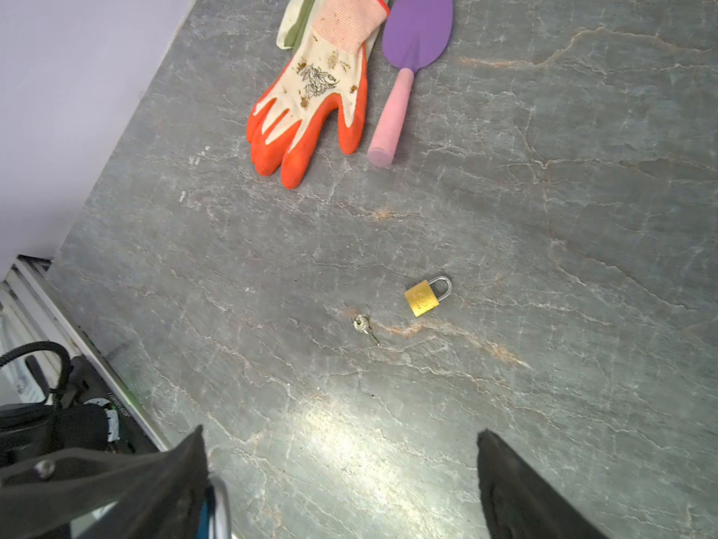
How far do the arm's fingertips sit from the small silver key at (365, 327) in mm? Digits only.
223

what is distance of the small brass padlock at (424, 296) to the camera
(in mm) Digits only.
293

How far do the fingertips need to slide left or right to match up with the small brass padlock at (424, 296) in mm?
right: 80

